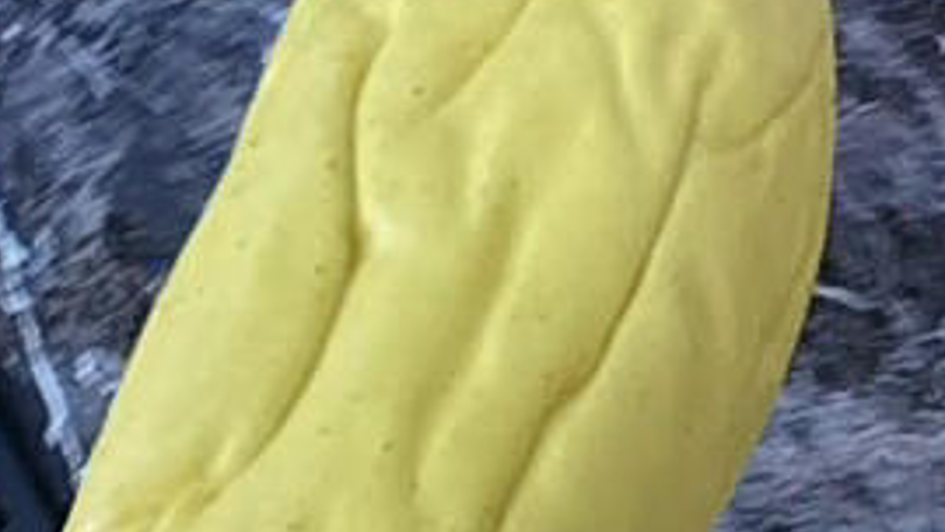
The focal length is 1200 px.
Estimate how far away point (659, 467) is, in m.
0.078
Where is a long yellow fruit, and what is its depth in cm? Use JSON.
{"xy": [456, 376], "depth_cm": 7.8}
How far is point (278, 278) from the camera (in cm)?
8.4
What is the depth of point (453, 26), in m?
0.088
